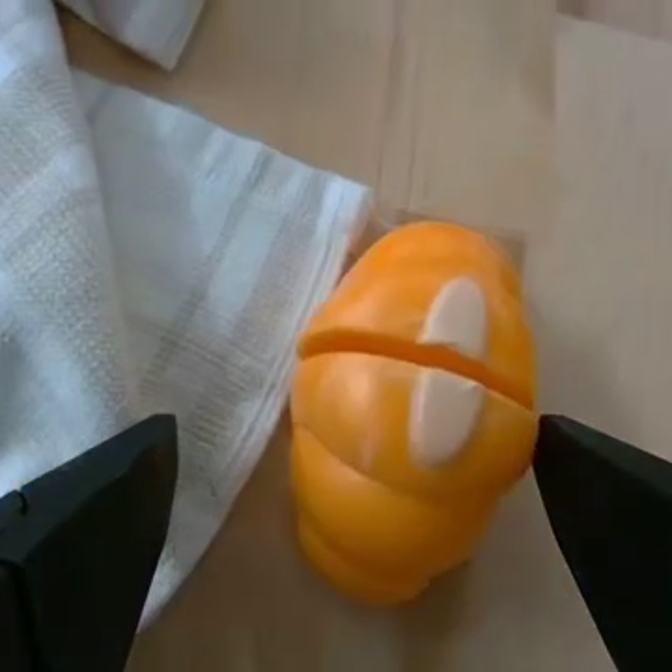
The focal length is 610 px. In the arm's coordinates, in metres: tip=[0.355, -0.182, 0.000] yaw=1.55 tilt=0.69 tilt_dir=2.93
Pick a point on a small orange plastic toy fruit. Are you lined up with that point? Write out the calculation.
Small orange plastic toy fruit: pixel (415, 420)
Going straight down, the gripper lands at: (369, 447)
Gap right in the image ≈ 0.002 m
Gap up in the image ≈ 0.001 m
Image right, in the arm's axes = (cos(yaw), sin(yaw)) = (cos(1.55), sin(1.55)) = (0.021, 1.000)
Image up, in the arm's axes = (-sin(yaw), cos(yaw)) = (-1.000, 0.021)
Move = gap right × image right + gap up × image up = 0.002 × (0.021, 1.000) + 0.001 × (-1.000, 0.021) = (-0.001, 0.002) m
Target = tip + move = (0.355, -0.182) + (-0.001, 0.002) = (0.354, -0.180) m
Length of the move = √((-0.001)² + 0.002²) = 0.002 m
Lined up (within 0.02 m)? 0.002 < 0.02, so yes
